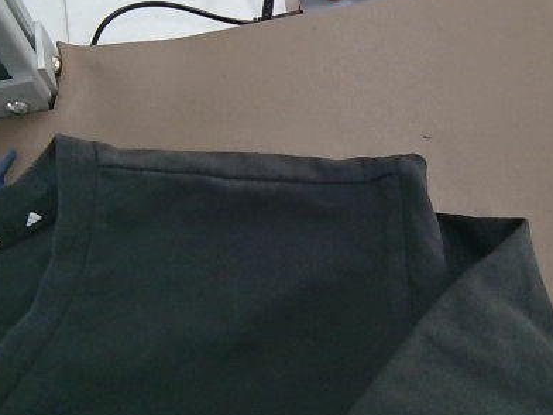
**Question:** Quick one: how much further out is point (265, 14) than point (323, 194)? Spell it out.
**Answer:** seven centimetres

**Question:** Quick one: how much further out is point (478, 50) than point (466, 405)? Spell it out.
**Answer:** nine centimetres

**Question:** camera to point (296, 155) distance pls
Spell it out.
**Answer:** twenty-eight centimetres

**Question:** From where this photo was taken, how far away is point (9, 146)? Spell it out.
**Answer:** twenty-eight centimetres

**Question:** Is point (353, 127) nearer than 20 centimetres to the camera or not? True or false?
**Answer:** false

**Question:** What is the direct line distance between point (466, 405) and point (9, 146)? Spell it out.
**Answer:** twenty-one centimetres

